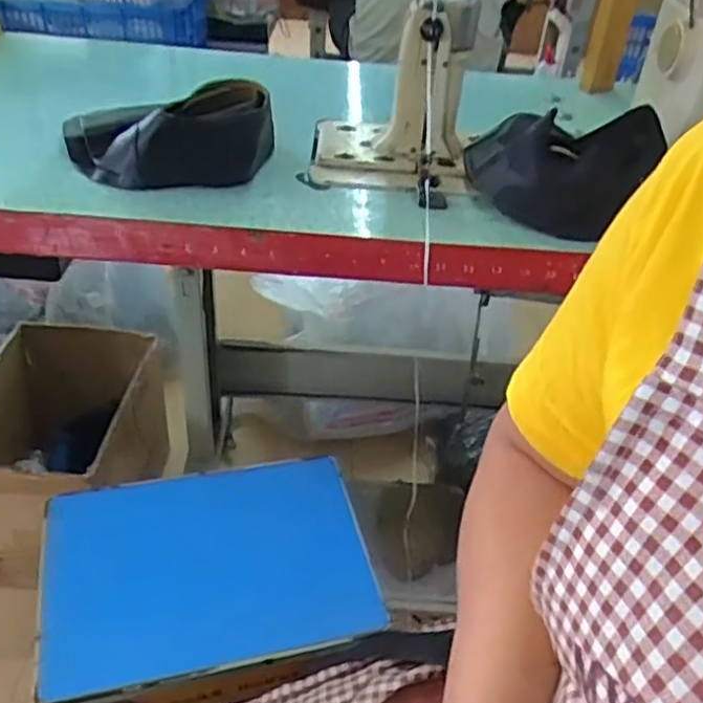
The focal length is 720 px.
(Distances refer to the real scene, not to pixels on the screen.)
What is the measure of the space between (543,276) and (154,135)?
374 mm

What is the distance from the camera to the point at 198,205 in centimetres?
66.4

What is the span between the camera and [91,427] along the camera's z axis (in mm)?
1457

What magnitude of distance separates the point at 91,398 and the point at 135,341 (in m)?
0.176

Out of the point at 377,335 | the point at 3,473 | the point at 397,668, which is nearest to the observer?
the point at 397,668

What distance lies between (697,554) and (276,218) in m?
0.501

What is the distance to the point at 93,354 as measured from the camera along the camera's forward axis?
132.4cm

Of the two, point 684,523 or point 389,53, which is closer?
point 684,523

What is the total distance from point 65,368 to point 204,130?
2.661ft

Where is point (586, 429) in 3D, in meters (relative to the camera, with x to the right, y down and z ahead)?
(0.113, 0.037, 0.349)

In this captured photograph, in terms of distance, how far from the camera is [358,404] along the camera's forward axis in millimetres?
1315

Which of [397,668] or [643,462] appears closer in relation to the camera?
[643,462]

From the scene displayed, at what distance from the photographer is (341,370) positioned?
1243 mm

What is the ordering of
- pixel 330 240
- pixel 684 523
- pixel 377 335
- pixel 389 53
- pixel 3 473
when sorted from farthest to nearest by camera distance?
pixel 389 53, pixel 377 335, pixel 3 473, pixel 330 240, pixel 684 523

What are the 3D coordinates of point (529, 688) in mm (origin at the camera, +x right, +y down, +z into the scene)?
(86, 164, 353)

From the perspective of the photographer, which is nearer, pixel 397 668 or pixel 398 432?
pixel 397 668

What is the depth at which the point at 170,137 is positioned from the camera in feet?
2.130

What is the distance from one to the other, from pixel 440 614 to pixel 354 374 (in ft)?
1.351

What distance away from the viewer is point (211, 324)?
44.69 inches

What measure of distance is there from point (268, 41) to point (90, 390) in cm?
112.4

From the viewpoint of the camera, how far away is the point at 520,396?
0.388 meters

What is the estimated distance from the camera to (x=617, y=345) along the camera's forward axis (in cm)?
26.7

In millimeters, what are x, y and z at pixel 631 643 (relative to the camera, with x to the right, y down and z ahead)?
(88, 92, 229)
